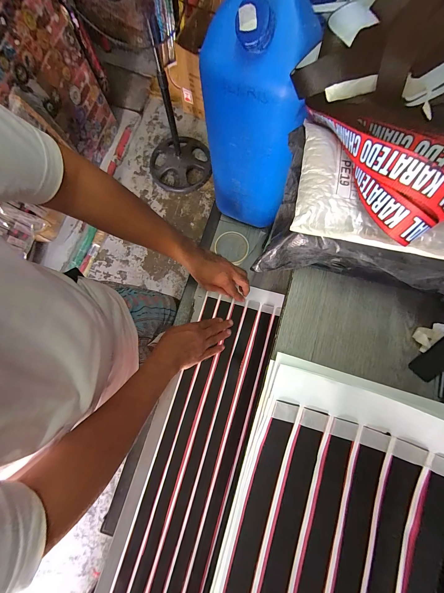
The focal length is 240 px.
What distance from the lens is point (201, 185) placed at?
1.590 meters

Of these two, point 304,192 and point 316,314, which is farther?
point 316,314

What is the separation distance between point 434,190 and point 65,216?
6.017 feet

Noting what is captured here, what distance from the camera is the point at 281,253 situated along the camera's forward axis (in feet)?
0.897

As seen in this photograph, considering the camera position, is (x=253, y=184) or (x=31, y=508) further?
(x=253, y=184)

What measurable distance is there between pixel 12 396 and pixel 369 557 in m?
0.411

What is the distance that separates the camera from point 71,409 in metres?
0.305

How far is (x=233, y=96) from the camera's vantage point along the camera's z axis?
1.115 feet

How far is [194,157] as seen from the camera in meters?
1.638

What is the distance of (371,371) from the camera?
0.299 meters

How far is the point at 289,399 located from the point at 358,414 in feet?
0.261

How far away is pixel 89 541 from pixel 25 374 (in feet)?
5.059

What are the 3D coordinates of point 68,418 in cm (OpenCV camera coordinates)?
(-19.1, 15.2, 30.0)

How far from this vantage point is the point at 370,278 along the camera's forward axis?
31.7cm

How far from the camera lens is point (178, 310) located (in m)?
0.630

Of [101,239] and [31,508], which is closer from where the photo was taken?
[31,508]

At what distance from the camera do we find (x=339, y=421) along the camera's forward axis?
0.874 feet

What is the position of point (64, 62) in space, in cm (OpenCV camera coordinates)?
(-77.5, -115.5, 119.3)

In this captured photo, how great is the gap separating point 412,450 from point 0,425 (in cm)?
41.3

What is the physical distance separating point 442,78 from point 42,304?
0.484m

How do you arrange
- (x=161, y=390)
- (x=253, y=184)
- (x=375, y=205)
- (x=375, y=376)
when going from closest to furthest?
1. (x=375, y=205)
2. (x=375, y=376)
3. (x=161, y=390)
4. (x=253, y=184)

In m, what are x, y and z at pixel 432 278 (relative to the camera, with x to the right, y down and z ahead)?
(0.223, -0.020, 0.256)

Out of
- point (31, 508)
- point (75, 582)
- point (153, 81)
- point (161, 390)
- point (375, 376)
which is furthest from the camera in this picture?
point (153, 81)
